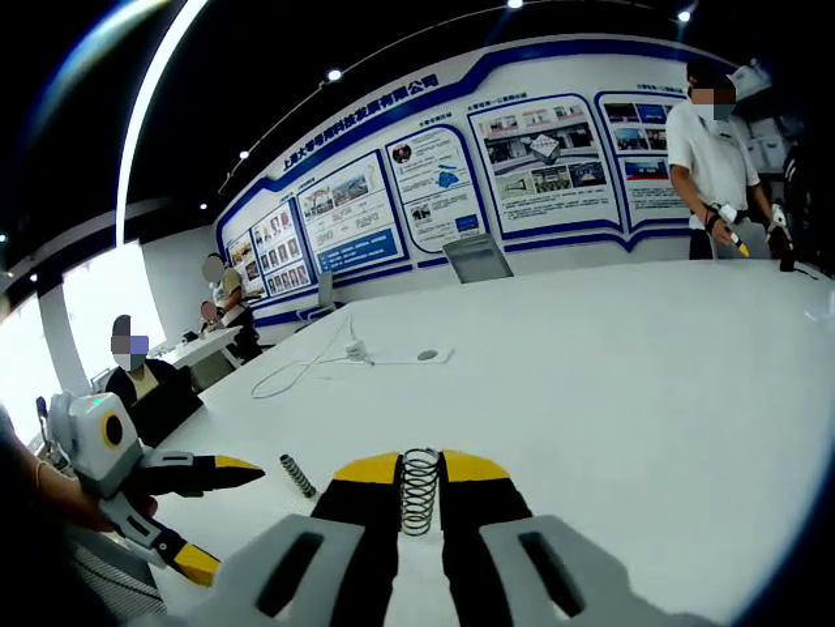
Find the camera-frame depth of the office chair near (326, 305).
276.6 centimetres
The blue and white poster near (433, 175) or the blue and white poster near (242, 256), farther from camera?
the blue and white poster near (242, 256)
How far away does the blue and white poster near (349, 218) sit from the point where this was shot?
250.2 centimetres
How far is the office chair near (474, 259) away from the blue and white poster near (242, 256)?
375.8 centimetres
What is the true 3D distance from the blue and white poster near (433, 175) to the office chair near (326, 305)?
167.3 centimetres
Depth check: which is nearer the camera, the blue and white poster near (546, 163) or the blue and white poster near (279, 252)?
the blue and white poster near (546, 163)
